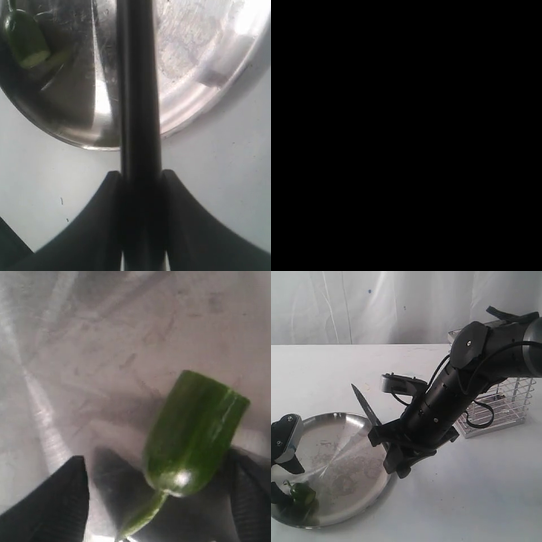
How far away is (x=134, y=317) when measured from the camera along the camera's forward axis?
0.133 metres

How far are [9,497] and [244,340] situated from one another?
4.58 inches

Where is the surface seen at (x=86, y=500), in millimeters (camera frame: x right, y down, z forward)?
(-17, 33, 120)

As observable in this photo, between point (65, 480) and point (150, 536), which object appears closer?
point (65, 480)

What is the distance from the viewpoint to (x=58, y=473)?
0.338 feet

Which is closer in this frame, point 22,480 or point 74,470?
point 74,470

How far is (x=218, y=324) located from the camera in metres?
0.127

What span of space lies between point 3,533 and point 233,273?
0.116 metres

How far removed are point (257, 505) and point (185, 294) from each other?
0.273 feet

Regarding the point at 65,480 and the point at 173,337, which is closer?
the point at 65,480

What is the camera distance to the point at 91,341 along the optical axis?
136mm

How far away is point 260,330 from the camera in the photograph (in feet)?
0.408

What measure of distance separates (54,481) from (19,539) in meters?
0.027

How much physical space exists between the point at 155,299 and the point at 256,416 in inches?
2.41

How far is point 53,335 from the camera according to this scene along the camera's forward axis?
0.139 meters

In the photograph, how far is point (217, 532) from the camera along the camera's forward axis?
0.130 m

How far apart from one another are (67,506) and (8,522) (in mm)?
22

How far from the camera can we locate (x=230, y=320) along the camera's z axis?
0.127 m

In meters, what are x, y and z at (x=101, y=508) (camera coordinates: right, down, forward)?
(-0.013, 0.041, 0.137)

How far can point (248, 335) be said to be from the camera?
125 millimetres

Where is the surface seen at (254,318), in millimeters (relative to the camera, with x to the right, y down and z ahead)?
(46, -34, 125)
